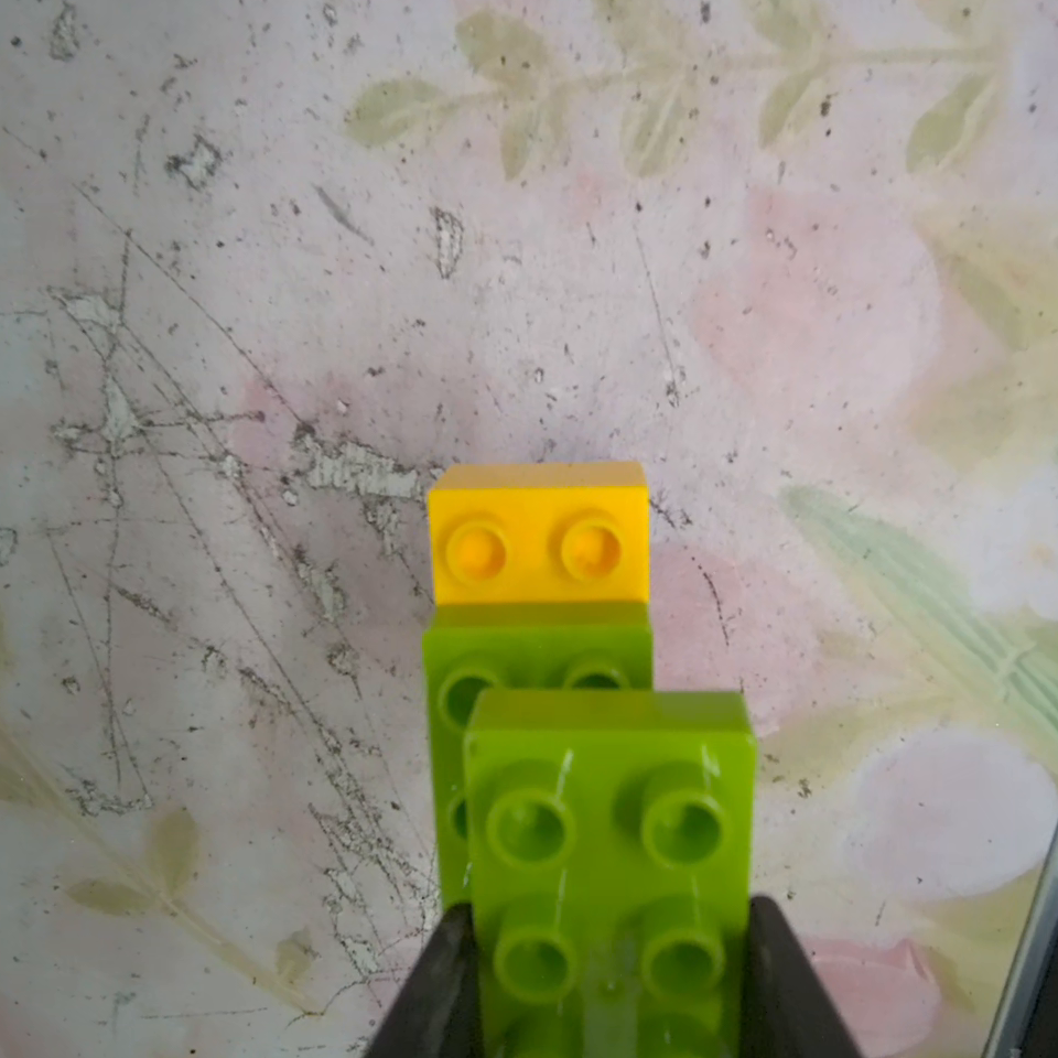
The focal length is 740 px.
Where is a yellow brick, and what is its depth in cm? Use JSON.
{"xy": [540, 531], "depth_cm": 10.5}
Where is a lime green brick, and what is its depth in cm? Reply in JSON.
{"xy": [606, 784], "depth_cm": 7.9}
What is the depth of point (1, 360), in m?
0.193
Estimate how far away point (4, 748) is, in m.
0.220
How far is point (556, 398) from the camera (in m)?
0.198
